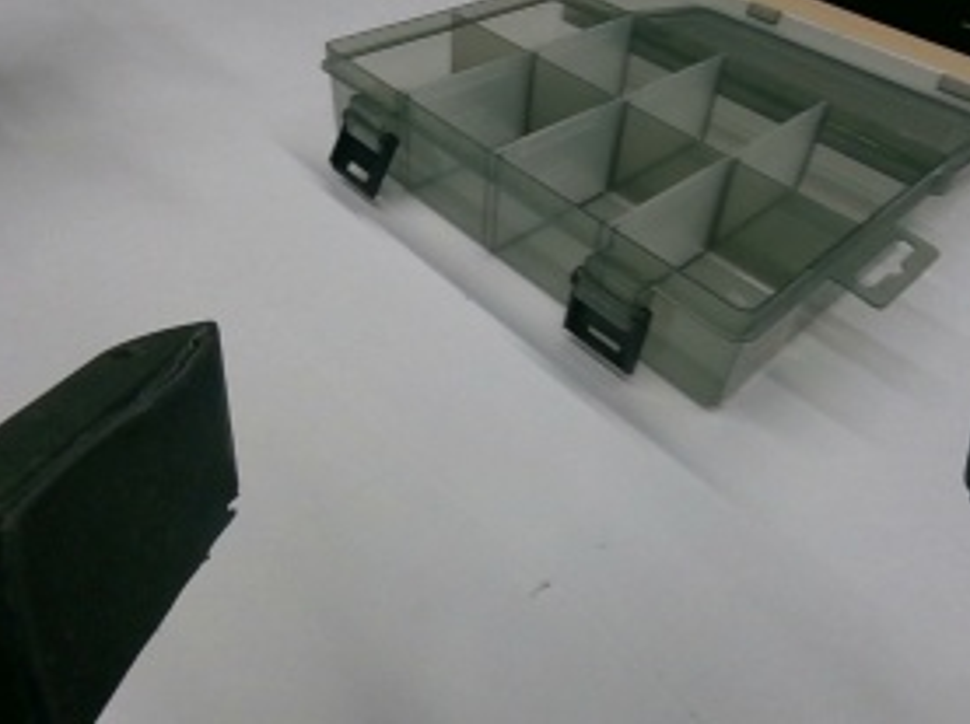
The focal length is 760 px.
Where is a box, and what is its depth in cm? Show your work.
Location: (681, 152)
Edges: (328, 54), (919, 274)
Apparent span = √((919 − 328)² + (274 − 54)²) = 631 px
Physical span ≈ 21.7 cm
Distance = focal length × physical span ÷ apparent span = 760 × 21.7 ÷ 631 = 26.1 cm
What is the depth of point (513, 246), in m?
0.256
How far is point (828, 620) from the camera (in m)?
0.178
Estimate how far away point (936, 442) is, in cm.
22.2
